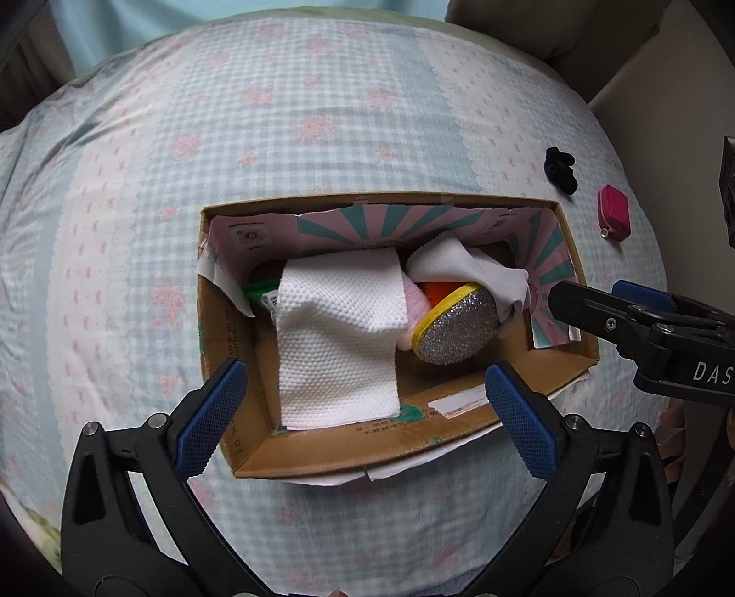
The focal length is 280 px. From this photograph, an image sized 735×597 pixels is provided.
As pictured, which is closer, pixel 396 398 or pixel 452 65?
pixel 396 398

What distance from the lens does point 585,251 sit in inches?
13.79

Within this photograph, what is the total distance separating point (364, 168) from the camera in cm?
30.6

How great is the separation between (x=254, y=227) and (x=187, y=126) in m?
0.248

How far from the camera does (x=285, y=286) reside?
0.622 ft

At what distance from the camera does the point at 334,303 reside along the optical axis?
195mm

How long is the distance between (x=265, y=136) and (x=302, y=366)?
10.49 inches

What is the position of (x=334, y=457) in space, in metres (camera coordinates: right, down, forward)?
(-0.021, 0.108, 0.149)

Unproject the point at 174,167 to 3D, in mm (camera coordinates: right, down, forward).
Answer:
(-235, -138, 264)

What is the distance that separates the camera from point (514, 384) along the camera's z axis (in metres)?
0.089

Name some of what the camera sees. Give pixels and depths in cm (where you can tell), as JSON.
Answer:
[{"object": "black scrunchie", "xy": [560, 169], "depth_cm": 33.9}, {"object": "open cardboard box", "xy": [464, 441], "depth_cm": 15.9}, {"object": "pink pouch", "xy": [613, 216]}, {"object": "white cloth", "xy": [464, 266], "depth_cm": 20.7}, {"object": "white paper towel", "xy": [337, 348], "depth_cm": 20.7}]

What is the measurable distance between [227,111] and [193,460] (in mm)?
389

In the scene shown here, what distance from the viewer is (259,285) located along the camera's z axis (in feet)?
0.725

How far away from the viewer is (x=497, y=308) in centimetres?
21.4

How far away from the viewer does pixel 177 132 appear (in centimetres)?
27.5

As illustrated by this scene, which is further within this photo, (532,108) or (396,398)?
(532,108)

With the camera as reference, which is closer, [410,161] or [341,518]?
[341,518]
